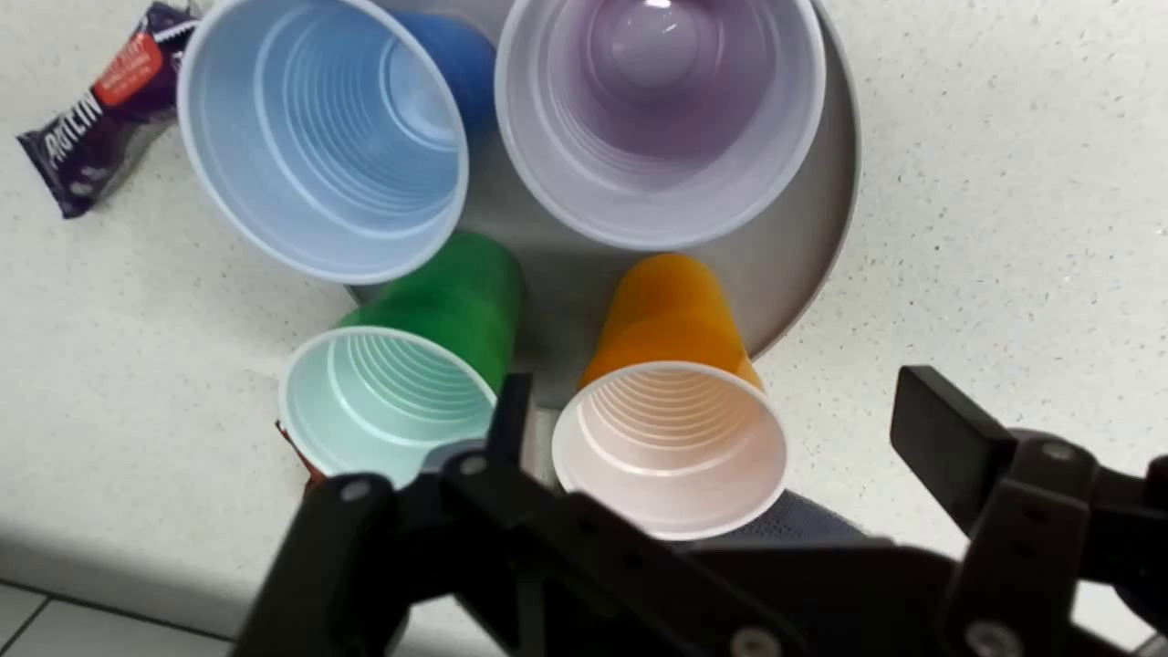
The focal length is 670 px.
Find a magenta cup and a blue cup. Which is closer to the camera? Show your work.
Magenta cup: at (659, 92), depth ≈ 30.0 cm
Blue cup: at (338, 88), depth ≈ 27.2 cm
Comparison: 27.2 < 30.0
Answer: blue cup
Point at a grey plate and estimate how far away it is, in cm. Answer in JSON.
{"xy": [772, 258], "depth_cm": 33.3}
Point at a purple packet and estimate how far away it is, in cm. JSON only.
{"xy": [87, 149], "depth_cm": 31.2}
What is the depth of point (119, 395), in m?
0.43
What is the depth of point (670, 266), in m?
0.33
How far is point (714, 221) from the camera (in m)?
0.21
